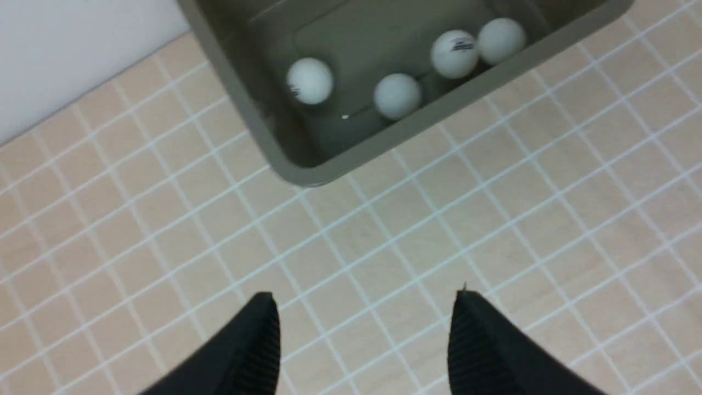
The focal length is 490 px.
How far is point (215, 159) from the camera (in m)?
0.464
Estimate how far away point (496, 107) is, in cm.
43.8
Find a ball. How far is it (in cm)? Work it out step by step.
Pixel: (310, 78)
Edges: (300, 59), (321, 102)
Apparent size = sqrt((321 - 300)^2 + (102 - 59)^2) = 48 px
Real size ≈ 4.0 cm
Depth = focal length * real size / apparent size = 490 * 4.0 / 48 = 40.8 cm
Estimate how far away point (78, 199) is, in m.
0.475
